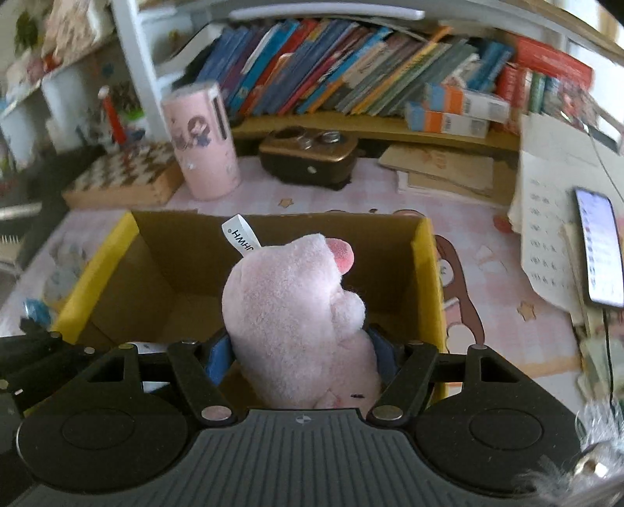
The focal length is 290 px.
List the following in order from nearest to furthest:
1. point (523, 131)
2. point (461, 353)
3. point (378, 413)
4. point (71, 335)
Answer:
point (378, 413) → point (71, 335) → point (461, 353) → point (523, 131)

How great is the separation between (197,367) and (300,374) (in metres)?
0.04

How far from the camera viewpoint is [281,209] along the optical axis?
1.252 ft

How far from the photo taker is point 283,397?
106mm

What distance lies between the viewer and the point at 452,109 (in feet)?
1.27

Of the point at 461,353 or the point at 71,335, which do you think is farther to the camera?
the point at 461,353

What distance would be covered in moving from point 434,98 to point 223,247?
0.42m

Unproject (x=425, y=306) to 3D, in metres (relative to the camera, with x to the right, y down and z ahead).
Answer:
(0.067, 0.026, 0.147)

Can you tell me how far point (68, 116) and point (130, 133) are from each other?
310 mm

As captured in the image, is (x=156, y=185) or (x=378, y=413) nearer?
(x=378, y=413)

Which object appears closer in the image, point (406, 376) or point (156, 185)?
point (406, 376)

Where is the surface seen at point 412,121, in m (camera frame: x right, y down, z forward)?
(0.190, -0.235, 0.432)

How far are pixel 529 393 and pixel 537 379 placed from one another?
0.759ft

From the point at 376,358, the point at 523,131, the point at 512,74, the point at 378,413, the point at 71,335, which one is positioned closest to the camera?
the point at 378,413

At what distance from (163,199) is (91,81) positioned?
66.1 cm

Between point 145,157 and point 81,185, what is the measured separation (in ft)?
0.51

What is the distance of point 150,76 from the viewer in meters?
0.39

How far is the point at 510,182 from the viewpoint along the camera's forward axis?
37.1 cm

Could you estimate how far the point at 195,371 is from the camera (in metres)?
0.07

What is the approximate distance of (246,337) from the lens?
111 millimetres

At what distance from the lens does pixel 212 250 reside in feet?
0.76

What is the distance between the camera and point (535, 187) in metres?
0.27

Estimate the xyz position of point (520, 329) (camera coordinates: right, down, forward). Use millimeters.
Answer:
(222, 72, 227)
